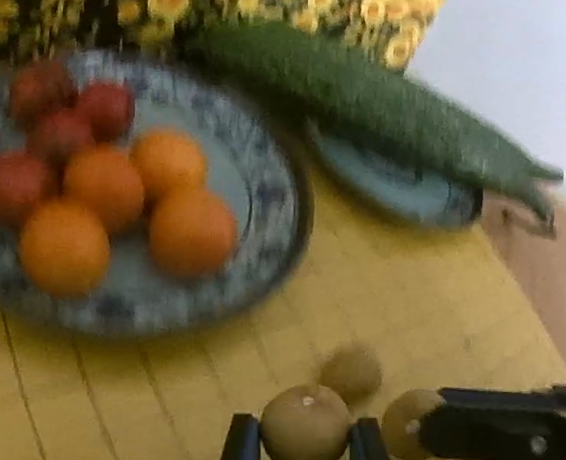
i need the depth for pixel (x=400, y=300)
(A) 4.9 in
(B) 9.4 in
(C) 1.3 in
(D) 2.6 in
(B)
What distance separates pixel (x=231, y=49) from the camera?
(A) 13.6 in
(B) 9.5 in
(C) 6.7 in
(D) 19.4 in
(B)
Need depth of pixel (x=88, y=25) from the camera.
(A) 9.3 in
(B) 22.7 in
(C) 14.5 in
(A)
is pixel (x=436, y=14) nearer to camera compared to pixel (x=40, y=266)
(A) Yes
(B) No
(B)
